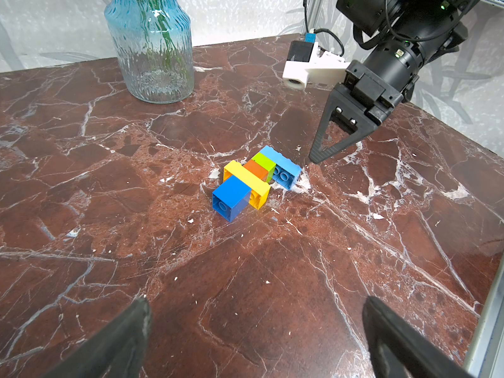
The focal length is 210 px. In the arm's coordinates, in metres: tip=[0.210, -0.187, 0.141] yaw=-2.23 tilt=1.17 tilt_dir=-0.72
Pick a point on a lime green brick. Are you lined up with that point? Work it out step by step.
Lime green brick: at (260, 159)
Where the gripper would land if lowered straight down: (233, 343)
Gap right in the image ≈ 0.022 m
Gap up in the image ≈ 0.195 m
Image right, in the arm's axes = (cos(yaw), sin(yaw)) = (cos(-2.23), sin(-2.23)) = (-0.612, -0.790)
Image up, in the arm's axes = (-sin(yaw), cos(yaw)) = (0.790, -0.612)
Move = gap right × image right + gap up × image up = 0.022 × (-0.612, -0.790) + 0.195 × (0.790, -0.612) = (0.141, -0.137) m
New position = tip + move = (0.210, -0.187) + (0.141, -0.137) = (0.351, -0.324) m
Length of the move = √(0.141² + (-0.137)²) = 0.197 m
Lined up (within 0.02 m)? 0.197 ≥ 0.02, so no
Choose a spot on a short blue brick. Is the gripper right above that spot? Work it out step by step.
Short blue brick: at (233, 193)
Where the gripper would land if lowered straight down: (233, 343)
Gap right in the image ≈ -0.013 m
Gap up in the image ≈ 0.137 m
Image right, in the arm's axes = (cos(yaw), sin(yaw)) = (cos(-2.23), sin(-2.23)) = (-0.612, -0.790)
Image up, in the arm's axes = (-sin(yaw), cos(yaw)) = (0.790, -0.612)
Move = gap right × image right + gap up × image up = -0.013 × (-0.612, -0.790) + 0.137 × (0.790, -0.612) = (0.116, -0.074) m
New position = tip + move = (0.210, -0.187) + (0.116, -0.074) = (0.326, -0.261) m
Length of the move = √(0.116² + (-0.074)²) = 0.138 m
Lined up (within 0.02 m)? 0.138 ≥ 0.02, so no
